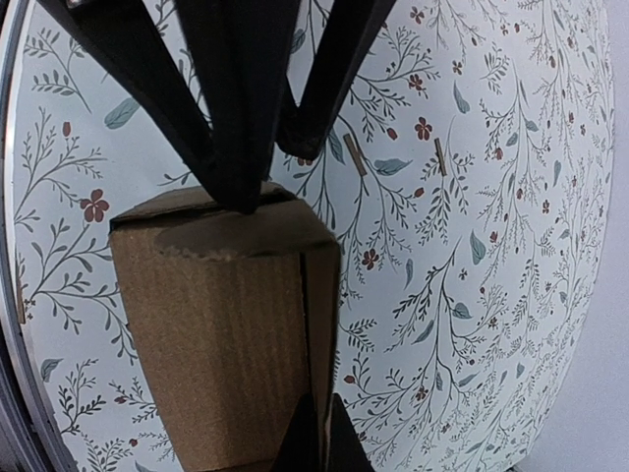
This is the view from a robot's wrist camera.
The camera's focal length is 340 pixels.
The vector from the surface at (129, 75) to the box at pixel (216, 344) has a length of 2.9 inches.
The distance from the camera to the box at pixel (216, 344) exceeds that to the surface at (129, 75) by 1.1 inches.
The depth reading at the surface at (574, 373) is 17.2 inches.
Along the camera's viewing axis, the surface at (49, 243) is 6.2 inches out.
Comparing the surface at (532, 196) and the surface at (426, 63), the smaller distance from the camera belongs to the surface at (426, 63).
